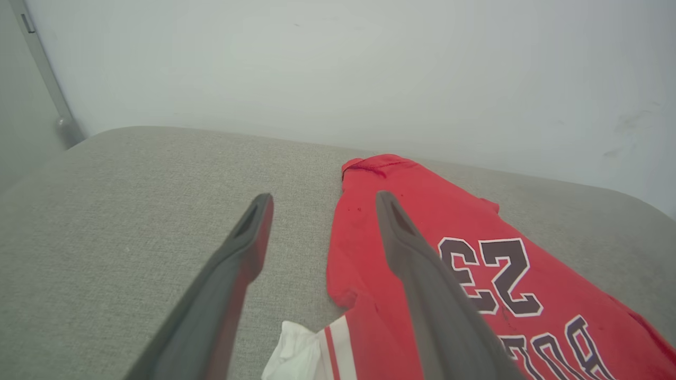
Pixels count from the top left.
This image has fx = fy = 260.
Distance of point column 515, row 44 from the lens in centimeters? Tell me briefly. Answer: 51.3 cm.
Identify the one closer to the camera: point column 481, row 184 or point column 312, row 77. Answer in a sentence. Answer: I'd say point column 481, row 184.
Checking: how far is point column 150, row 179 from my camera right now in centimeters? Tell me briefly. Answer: About 31.2 cm.
